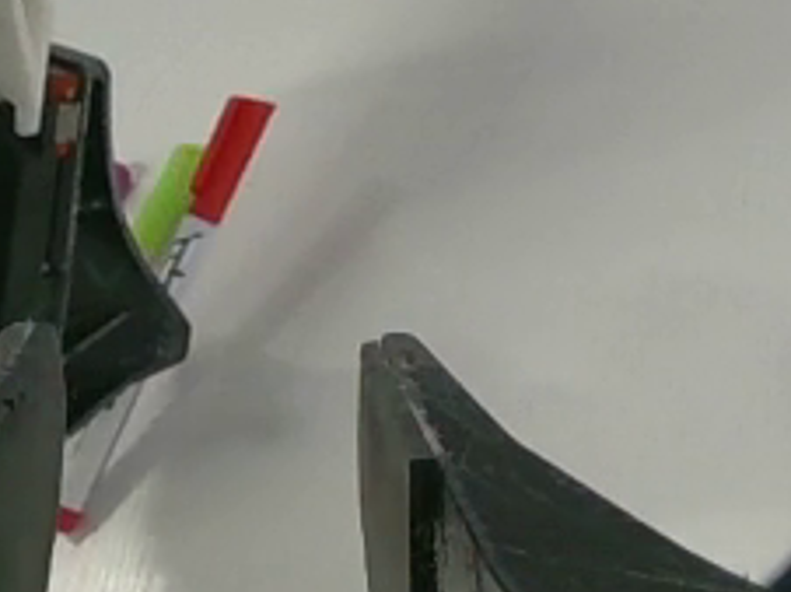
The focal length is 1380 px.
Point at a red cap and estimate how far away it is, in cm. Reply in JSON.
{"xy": [243, 127], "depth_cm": 46.4}
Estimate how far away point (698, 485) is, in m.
0.331
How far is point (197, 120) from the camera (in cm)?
48.4
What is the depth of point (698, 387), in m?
0.345
